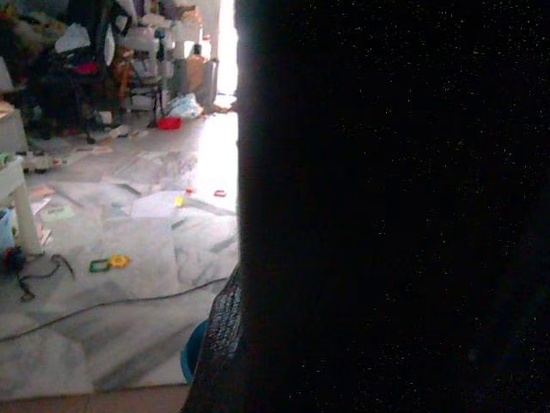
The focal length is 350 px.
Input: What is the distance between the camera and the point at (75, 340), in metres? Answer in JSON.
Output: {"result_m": 1.046}
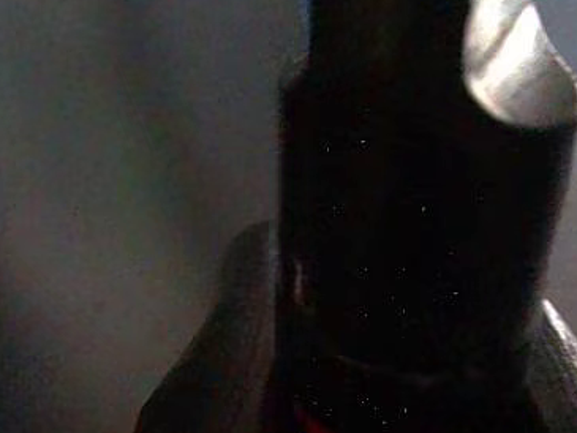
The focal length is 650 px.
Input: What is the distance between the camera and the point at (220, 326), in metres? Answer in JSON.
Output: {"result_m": 0.070}
